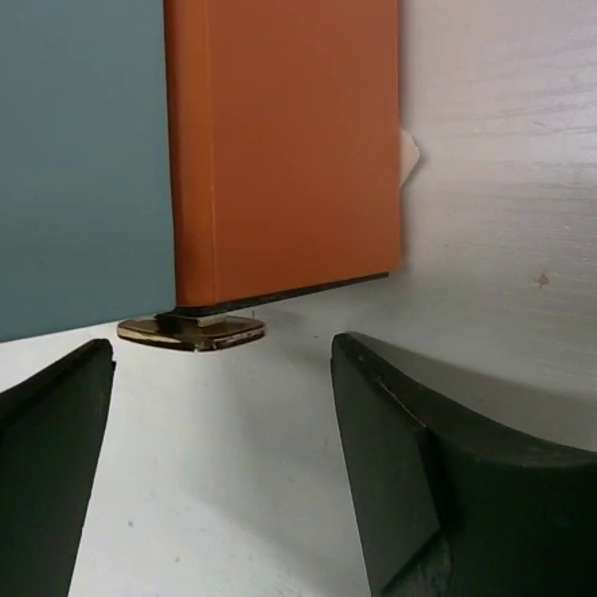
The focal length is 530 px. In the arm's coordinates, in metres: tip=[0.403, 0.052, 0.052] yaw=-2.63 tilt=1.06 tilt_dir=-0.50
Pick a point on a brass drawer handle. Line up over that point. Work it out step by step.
Brass drawer handle: at (191, 332)
Going straight down, the gripper lands at: (279, 336)
Offset right in the picture: about 0.022 m, ignoring height (the point only appears left of the landing spot because of the viewpoint)
Offset up in the picture: about 0.010 m
Picture right, in the arm's axes = (cos(yaw), sin(yaw)) = (cos(-2.63), sin(-2.63)) = (-0.872, -0.490)
Picture up, in the arm's axes = (-sin(yaw), cos(yaw)) = (0.490, -0.872)
Move = offset right * picture right + offset up * picture up = 0.022 * (-0.872, -0.490) + 0.010 * (0.490, -0.872) = (-0.014, -0.019) m
Goal = tip + move = (0.403, 0.052) + (-0.014, -0.019) = (0.389, 0.033) m
Length of the move = sqrt((-0.014)^2 + (-0.019)^2) = 0.024 m
Lined up before the move (within 0.02 m)? 0.024 >= 0.02, so no
